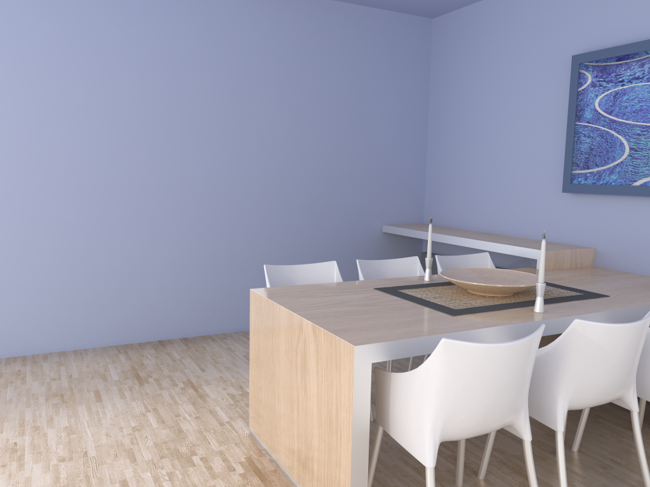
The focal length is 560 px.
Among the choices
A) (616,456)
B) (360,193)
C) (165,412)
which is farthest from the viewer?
(360,193)

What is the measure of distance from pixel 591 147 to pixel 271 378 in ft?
8.34

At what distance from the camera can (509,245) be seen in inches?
147

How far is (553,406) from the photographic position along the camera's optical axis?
2069 millimetres

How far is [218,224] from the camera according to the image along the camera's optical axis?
4377 millimetres

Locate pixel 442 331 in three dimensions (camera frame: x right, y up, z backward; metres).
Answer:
(0.43, -0.32, -2.04)

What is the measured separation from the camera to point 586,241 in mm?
3745

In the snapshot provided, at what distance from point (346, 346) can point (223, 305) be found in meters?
2.73

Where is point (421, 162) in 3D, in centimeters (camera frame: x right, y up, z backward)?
(89, 75, -520)

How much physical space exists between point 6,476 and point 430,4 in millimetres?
4338

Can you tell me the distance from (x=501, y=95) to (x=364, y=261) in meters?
2.00

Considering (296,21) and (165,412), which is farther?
(296,21)

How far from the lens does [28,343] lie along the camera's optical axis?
3859 mm

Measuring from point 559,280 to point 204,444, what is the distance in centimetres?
208

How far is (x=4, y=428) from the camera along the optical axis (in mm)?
2773

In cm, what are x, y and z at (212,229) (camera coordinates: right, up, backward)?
(-87, 11, -436)

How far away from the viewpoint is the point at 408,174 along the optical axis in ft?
16.9

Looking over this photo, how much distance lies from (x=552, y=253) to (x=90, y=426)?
2.81m

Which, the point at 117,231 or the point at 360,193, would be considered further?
the point at 360,193

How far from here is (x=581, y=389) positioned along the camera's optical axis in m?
2.06

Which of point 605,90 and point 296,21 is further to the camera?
point 296,21

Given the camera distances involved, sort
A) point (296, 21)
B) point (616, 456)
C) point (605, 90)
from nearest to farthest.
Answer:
point (616, 456), point (605, 90), point (296, 21)

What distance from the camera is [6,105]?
3636mm
